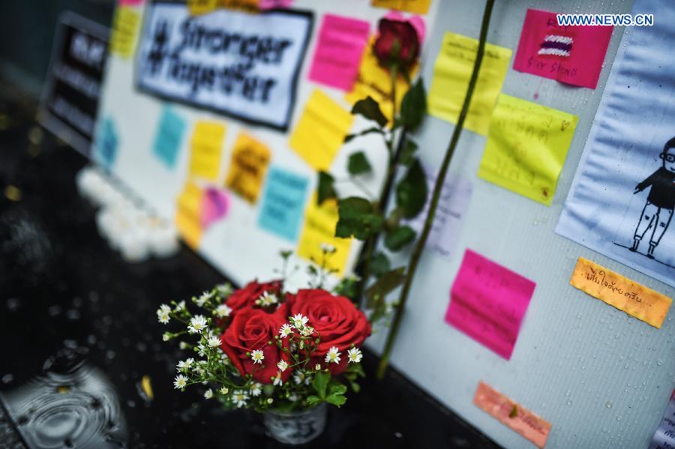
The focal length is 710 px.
### Measured from the camera, is the orange sticky note at column 621, row 292 farther than the handwritten sign at column 225, row 60?
A: No
B: Yes
A

### Which is the more distant of the yellow sticky note at column 527, row 148 and the blue sticky note at column 283, row 203?
A: the blue sticky note
B: the yellow sticky note
A

### Answer this for the image: the surface at column 379, row 335 closer to the camera than the surface at column 154, row 243?
A: No
B: Yes
B

### How far apart are the pink sticky note at column 489, row 303 and the orange sticky note at column 621, row 292 in real space, point to point?
A: 6.9 inches
B: 1.9 inches
C: 4.5 inches
D: 3.0 inches
C

### Quick one: depth of the pink sticky note at column 489, row 303?
A: 24.1 inches
B: 15.0 inches
C: 38.7 inches
D: 62.1 inches
A

### Determine whether the surface at column 521, row 118 is positioned at a distance of less than 49 inches from the camera.
A: No
B: Yes
B

### Is the surface at column 330, row 136 more than 60 inches from where the picture was taken?
A: Yes
B: No
B

### How far is the blue sticky note at column 283, row 203 located from the yellow sticky note at column 527, row 148?
A: 11.3 inches
B: 16.9 inches
A

